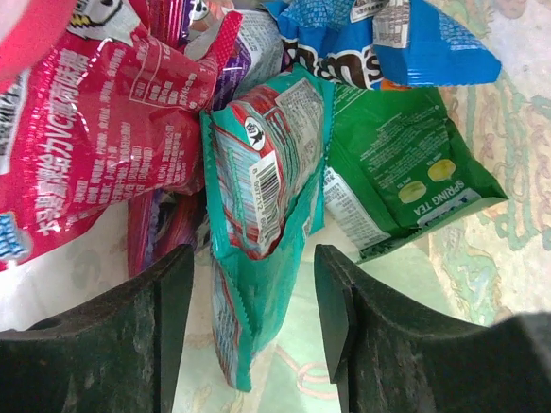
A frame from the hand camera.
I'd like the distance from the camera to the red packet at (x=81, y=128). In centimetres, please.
roughly 9.5 centimetres
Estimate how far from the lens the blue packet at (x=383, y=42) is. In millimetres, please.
roughly 159 millimetres
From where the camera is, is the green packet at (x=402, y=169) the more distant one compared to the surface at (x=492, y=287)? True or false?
true
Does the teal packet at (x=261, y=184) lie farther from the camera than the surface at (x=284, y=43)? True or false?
false
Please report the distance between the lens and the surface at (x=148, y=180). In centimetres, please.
roughly 11.5 centimetres
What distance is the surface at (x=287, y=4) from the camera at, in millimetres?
roughly 206 millimetres
